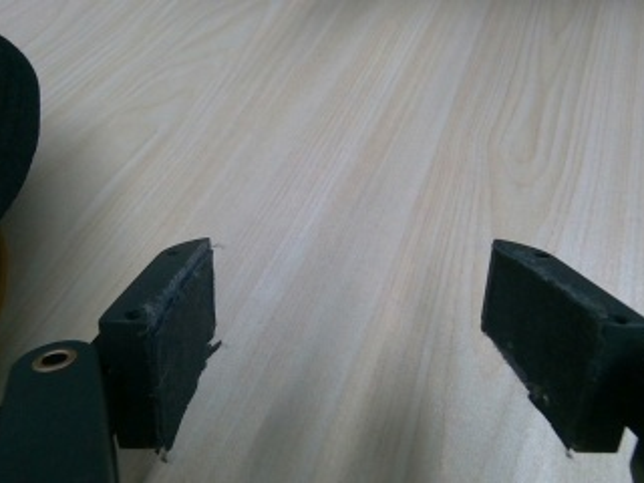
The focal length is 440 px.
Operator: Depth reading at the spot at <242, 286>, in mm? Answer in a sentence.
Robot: From the lens, the spot at <242, 286> is about 154 mm away.
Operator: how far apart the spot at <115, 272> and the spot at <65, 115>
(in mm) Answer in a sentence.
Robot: In the real scene, the spot at <115, 272> and the spot at <65, 115> are separated by 106 mm, point to point.
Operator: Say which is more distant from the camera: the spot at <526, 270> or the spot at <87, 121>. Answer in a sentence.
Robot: Of the two, the spot at <526, 270> and the spot at <87, 121>, the farther is the spot at <87, 121>.
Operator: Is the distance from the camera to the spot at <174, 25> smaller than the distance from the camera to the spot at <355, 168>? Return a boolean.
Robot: False
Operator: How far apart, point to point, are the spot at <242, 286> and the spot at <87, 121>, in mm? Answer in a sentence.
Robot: The spot at <87, 121> lies at a distance from the spot at <242, 286> of about 127 mm.
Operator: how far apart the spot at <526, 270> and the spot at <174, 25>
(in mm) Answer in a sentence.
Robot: The spot at <526, 270> and the spot at <174, 25> sit about 256 mm from each other.
